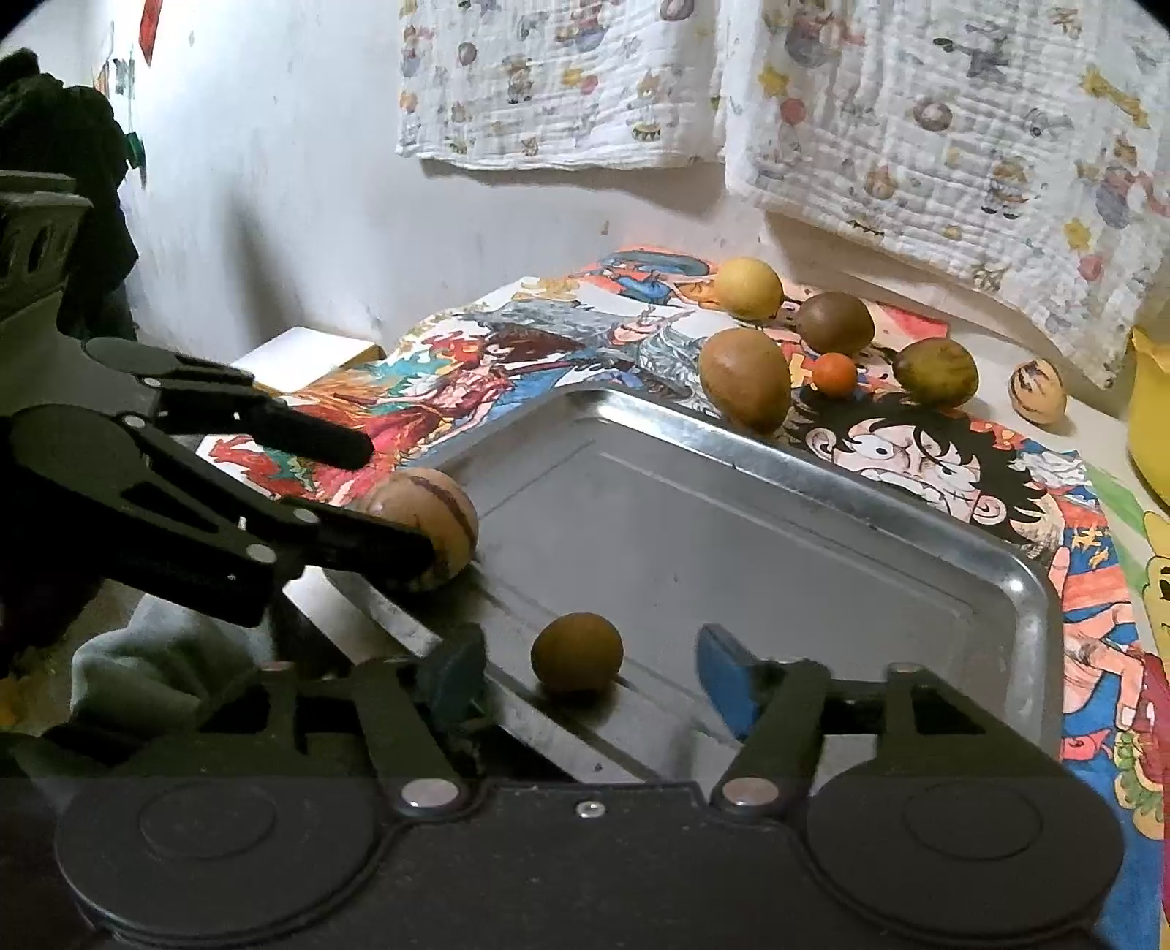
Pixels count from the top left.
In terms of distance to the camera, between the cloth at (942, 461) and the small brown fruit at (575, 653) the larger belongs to the cloth.
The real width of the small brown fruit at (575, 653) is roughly 3.0 cm.
